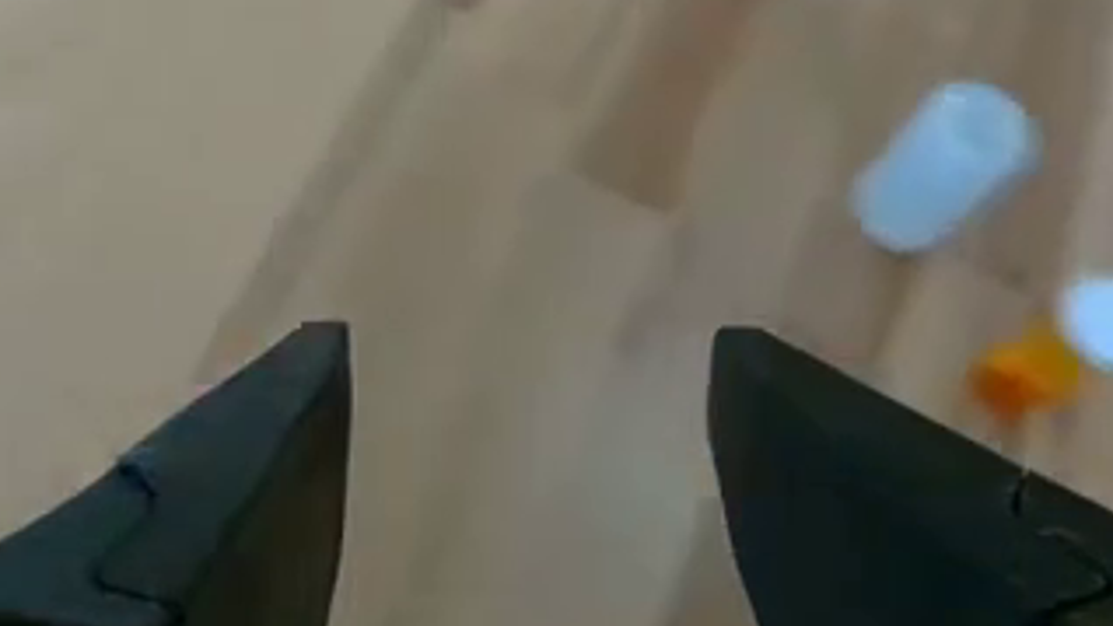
Toward which side of the image, left or right, must the white bottle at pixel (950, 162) move to be horizontally centred?
left
The gripper's maximum opening is 0.057 m. Is the white bottle narrow enough to go between the fingers? Yes or no?
yes
